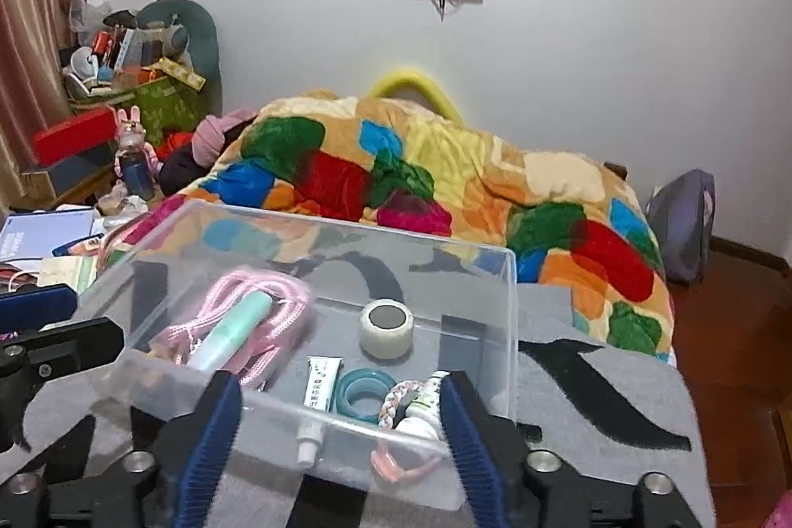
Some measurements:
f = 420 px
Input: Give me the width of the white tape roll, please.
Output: about 36 mm
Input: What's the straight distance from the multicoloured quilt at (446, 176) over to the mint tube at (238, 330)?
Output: about 660 mm
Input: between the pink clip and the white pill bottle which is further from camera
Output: the white pill bottle
